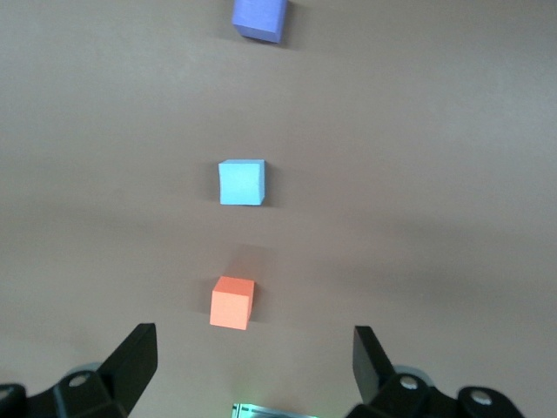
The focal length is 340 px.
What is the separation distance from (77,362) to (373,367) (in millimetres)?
746

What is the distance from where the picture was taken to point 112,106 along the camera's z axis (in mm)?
537

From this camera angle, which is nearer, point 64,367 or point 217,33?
point 217,33

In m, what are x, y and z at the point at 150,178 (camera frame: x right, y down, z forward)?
(-0.217, -0.053, 0.563)

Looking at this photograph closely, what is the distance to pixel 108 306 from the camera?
62.9 centimetres

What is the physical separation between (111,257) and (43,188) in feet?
0.54

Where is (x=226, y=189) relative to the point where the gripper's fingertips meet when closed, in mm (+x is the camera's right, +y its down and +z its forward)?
(-68, -90, 327)

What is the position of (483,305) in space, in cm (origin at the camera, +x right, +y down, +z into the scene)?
(35.3, 16.5, 58.1)

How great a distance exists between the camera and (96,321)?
2.099 ft

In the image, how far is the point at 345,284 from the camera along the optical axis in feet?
1.93

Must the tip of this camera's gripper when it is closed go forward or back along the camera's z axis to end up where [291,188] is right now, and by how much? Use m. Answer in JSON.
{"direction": "forward", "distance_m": 0.389}

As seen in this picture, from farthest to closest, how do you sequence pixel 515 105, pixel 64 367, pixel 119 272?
1. pixel 64 367
2. pixel 119 272
3. pixel 515 105

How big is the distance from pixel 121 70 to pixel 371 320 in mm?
591

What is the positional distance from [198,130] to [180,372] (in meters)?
0.47

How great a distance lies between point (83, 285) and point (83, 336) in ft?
0.36

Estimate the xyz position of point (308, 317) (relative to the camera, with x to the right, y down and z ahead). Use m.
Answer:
(0.050, 0.193, 0.608)

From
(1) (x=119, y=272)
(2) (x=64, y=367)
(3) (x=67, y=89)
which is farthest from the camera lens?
(2) (x=64, y=367)

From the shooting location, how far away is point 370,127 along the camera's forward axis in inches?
20.50

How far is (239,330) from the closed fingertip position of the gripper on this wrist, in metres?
0.49

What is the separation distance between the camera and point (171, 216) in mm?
577

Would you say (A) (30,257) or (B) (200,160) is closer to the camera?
(B) (200,160)

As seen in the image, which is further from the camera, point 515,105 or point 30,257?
point 30,257

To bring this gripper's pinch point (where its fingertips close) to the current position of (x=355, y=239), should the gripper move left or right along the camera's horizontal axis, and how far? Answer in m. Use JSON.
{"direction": "right", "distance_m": 0.136}

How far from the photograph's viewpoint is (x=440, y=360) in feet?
2.01

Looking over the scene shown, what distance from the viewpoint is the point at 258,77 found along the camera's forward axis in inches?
20.21

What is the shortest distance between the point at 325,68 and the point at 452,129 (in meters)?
0.22

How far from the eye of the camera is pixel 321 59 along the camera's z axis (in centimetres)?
50.2
